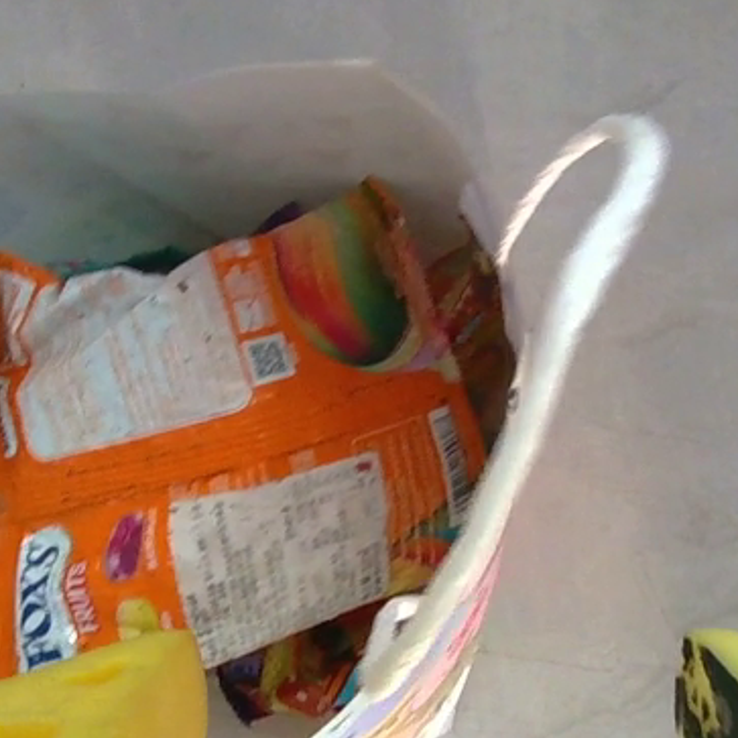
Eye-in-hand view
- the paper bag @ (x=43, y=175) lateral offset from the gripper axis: Left: 124 mm
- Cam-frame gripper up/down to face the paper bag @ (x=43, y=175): Up
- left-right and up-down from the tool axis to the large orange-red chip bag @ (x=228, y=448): Left: 53 mm, down: 38 mm
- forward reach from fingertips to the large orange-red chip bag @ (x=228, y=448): 110 mm
